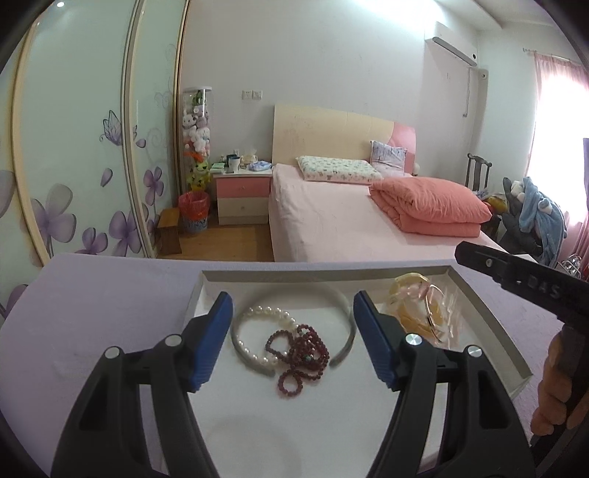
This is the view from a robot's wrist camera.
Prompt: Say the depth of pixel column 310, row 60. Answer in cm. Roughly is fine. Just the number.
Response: 155

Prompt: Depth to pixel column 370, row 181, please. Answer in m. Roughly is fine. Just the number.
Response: 1.68

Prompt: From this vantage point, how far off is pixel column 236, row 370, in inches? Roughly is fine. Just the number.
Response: 6

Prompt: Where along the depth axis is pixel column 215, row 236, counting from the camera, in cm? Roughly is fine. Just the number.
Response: 172

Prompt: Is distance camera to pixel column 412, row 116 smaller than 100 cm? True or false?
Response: false

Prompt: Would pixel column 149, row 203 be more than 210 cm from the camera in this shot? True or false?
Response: false

